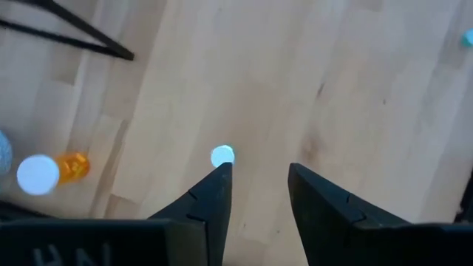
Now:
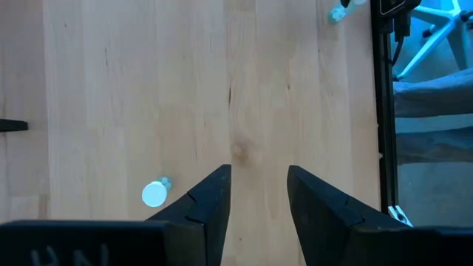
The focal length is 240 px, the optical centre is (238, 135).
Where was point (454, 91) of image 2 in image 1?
out of view
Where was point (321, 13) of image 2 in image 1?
[454, 34]
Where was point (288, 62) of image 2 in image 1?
[394, 75]
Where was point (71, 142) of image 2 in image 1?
[161, 85]
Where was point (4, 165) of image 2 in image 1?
[105, 86]
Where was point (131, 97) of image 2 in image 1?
[227, 60]
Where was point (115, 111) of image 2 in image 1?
[208, 69]
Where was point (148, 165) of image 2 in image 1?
[219, 129]
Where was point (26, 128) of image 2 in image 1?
[132, 59]
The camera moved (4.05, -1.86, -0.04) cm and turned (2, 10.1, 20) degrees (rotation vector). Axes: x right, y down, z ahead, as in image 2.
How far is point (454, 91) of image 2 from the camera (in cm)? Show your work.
Match in image 1: out of view, so can't triangulate
Estimated depth ~ 75.1 cm
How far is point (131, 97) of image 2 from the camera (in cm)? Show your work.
Match in image 1: (227, 60)
Lens distortion: small
With the camera's turn undone = (227, 60) rotated by (-2, -10.1, -20) degrees = (161, 83)
Disparity in x = 161 - 131 = 30 px
Pixels from centre = 161 - 238 = -77 px
Depth = (focal length * move right - pixels from centre * move ahead) / disparity = (240 * 4.05 - (-77) * (-0.04)) / 30 = (972 - 3.08) / 30 = 968.92 / 30 = 32.3 cm
